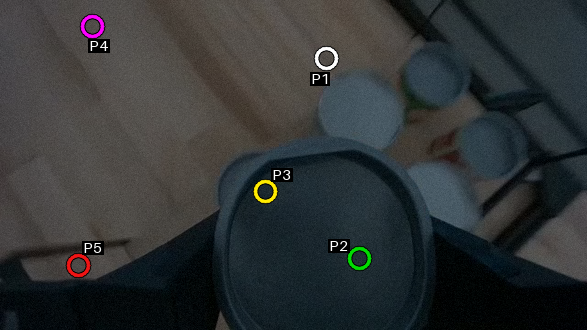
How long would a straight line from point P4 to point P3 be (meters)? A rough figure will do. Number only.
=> 0.42
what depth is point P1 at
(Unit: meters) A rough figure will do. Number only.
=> 0.39
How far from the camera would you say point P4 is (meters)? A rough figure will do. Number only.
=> 0.37
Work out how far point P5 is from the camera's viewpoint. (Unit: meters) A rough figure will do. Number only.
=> 0.32
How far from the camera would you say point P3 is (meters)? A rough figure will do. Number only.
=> 0.09
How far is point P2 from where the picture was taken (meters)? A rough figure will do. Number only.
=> 0.09
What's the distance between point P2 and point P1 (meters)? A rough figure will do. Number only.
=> 0.35
